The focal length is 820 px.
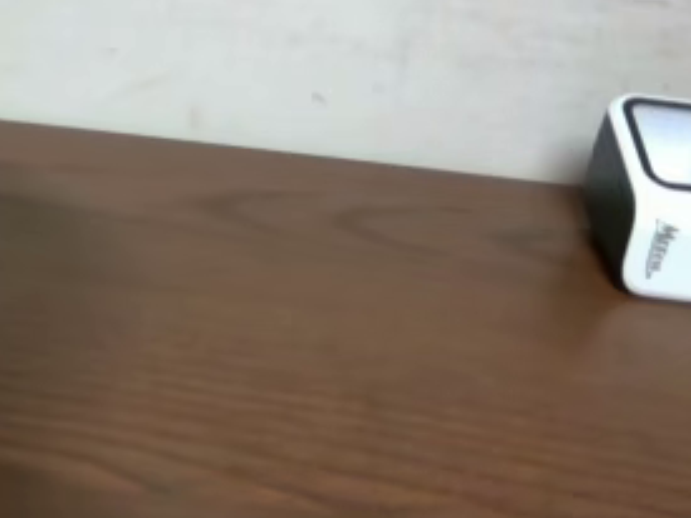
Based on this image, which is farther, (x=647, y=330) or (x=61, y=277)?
(x=647, y=330)

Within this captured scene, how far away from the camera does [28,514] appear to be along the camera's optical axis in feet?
0.96

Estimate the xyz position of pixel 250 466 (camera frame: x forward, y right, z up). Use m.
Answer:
(0.334, -0.040, -0.086)

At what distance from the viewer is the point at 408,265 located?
1.646ft

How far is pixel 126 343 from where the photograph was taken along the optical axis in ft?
1.28

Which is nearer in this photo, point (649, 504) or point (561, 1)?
point (649, 504)

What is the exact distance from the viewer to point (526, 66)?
0.60 metres

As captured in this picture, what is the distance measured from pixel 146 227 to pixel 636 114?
0.32 meters

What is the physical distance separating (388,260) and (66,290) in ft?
0.63

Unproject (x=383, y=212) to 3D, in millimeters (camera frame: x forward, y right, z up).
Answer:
(559, 24, 31)

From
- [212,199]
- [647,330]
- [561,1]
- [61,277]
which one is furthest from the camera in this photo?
[561,1]

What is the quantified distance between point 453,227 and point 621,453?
21.2 cm

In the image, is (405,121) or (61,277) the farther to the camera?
(405,121)

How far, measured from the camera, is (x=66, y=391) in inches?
13.93

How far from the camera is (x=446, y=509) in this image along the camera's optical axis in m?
0.33

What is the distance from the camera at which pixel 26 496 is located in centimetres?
29.8

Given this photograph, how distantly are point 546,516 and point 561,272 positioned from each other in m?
0.21

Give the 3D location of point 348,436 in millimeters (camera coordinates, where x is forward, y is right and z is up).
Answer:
(360, 0, -78)

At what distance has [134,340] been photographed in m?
0.39

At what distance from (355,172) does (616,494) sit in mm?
319

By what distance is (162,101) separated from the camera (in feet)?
1.97

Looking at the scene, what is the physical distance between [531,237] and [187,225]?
0.23 meters

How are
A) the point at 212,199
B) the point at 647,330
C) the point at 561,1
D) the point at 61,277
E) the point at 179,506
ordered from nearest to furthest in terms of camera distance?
the point at 179,506 → the point at 61,277 → the point at 647,330 → the point at 212,199 → the point at 561,1
